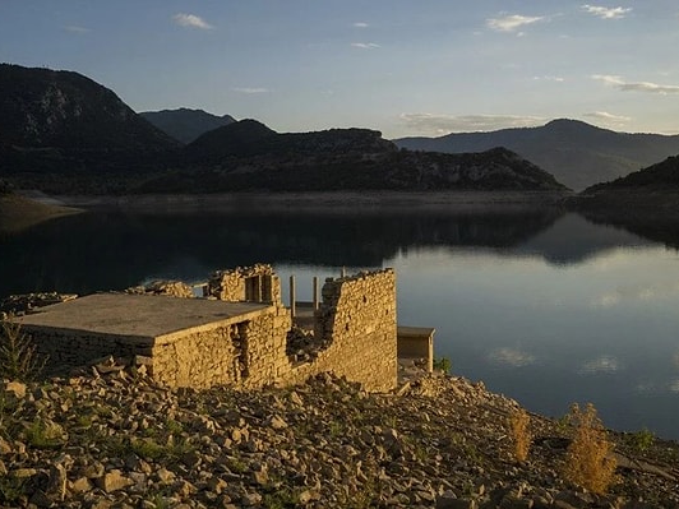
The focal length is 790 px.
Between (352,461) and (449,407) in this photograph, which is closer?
(352,461)

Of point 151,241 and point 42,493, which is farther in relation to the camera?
point 151,241

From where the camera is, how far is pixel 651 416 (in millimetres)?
18487

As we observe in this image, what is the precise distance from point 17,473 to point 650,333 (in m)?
26.0

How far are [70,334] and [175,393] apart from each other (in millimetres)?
1712

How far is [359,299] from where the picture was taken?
42.3 feet

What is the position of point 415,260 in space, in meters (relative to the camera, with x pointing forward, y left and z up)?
(48.84, -4.73, -0.40)

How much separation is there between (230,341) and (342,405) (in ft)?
5.26

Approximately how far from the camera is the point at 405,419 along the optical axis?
33.1ft

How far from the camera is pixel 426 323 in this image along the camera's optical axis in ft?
94.4

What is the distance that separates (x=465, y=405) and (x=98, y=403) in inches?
345

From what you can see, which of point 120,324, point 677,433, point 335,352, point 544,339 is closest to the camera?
point 120,324

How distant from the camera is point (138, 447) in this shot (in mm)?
5974

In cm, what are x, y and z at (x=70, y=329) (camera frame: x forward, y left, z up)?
(889, 303, -85)

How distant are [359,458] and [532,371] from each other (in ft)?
51.9

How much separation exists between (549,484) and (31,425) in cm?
528

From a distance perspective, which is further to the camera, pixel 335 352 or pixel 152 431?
pixel 335 352

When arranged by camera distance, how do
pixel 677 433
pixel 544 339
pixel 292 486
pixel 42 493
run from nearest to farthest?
pixel 42 493 < pixel 292 486 < pixel 677 433 < pixel 544 339

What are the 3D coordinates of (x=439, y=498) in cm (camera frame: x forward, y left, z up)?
(611, -78, -190)

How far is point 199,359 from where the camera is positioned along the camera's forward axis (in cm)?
906

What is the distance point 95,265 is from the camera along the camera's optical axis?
47.4 m

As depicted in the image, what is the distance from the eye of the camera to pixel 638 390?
67.5ft

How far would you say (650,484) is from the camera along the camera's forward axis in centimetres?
980
